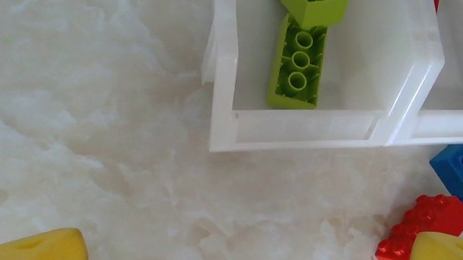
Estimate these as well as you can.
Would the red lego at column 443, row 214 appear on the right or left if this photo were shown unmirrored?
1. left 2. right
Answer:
2
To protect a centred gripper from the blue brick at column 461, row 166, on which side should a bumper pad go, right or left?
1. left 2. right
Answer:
2
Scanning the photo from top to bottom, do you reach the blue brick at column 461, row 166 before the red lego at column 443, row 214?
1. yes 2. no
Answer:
1
